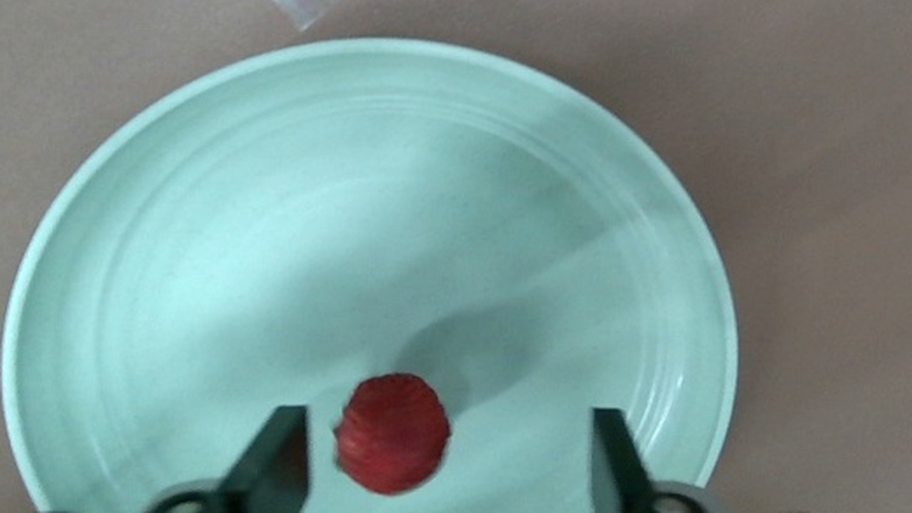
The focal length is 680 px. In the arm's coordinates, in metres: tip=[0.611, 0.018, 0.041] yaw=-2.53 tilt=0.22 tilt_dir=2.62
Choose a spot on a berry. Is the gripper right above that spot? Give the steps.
Berry: at (392, 431)
Going straight down, the gripper lands at: (444, 344)
Offset right in the picture ≈ -0.016 m
Offset up in the picture ≈ -0.012 m
Picture right, in the arm's axes = (cos(yaw), sin(yaw)) = (cos(-2.53), sin(-2.53)) = (-0.819, -0.574)
Picture up, in the arm's axes = (-sin(yaw), cos(yaw)) = (0.574, -0.819)
Move = offset right · picture right + offset up · picture up = -0.016 · (-0.819, -0.574) + (-0.012) · (0.574, -0.819) = (0.006, 0.019) m
New position = tip + move = (0.611, 0.018) + (0.006, 0.019) = (0.617, 0.037) m
Length of the move = √(0.006² + 0.019²) = 0.01992 m
Lined up (within 0.02 m)? 0.01992 < 0.02, so yes
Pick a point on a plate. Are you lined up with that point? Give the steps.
Plate: at (154, 279)
Going straight down, the gripper lands at: (444, 344)
Offset right in the picture ≈ -0.081 m
Offset up in the picture ≈ 0.027 m
Picture right, in the arm's axes = (cos(yaw), sin(yaw)) = (cos(-2.53), sin(-2.53)) = (-0.819, -0.574)
Picture up, in the arm's axes = (-sin(yaw), cos(yaw)) = (0.574, -0.819)
Move = offset right · picture right + offset up · picture up = -0.081 · (-0.819, -0.574) + 0.027 · (0.574, -0.819) = (0.082, 0.024) m
New position = tip + move = (0.611, 0.018) + (0.082, 0.024) = (0.693, 0.042) m
Length of the move = √(0.082² + 0.024²) = 0.085 m
Lined up (within 0.02 m)? 0.085 ≥ 0.02, so no
